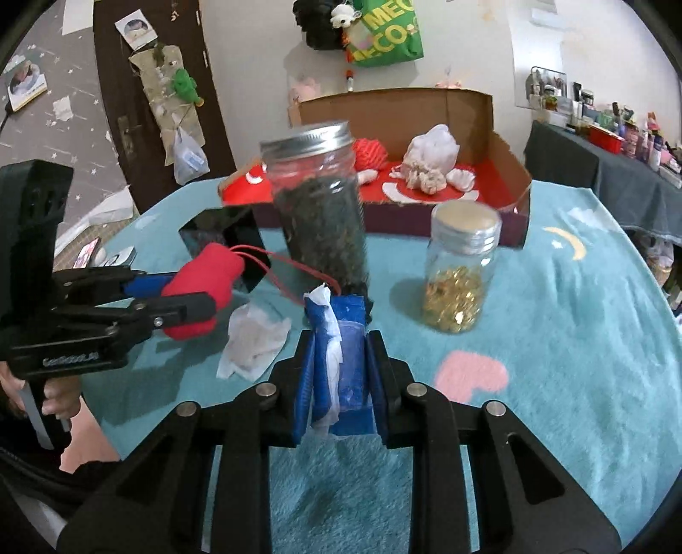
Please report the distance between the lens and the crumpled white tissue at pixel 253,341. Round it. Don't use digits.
Sixteen centimetres.
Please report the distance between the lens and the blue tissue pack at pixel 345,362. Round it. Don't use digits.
Eleven centimetres.
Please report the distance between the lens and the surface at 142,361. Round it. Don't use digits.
Eighteen centimetres.
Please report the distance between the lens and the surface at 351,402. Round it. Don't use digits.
Ten centimetres.
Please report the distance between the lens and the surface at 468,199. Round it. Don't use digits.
Thirty centimetres.
